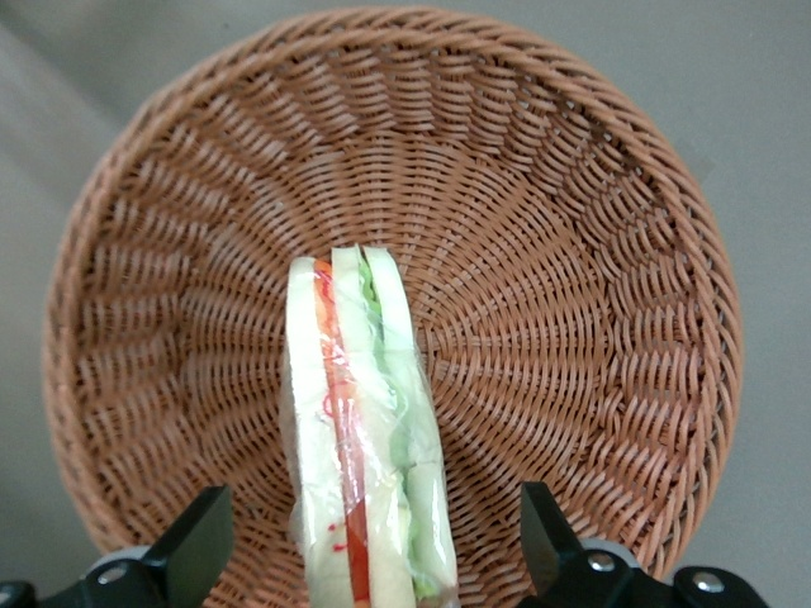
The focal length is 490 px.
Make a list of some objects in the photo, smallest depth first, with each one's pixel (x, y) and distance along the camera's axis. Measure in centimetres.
wrapped sandwich: [360, 430]; 16.2 cm
brown wicker basket: [570, 289]; 24.6 cm

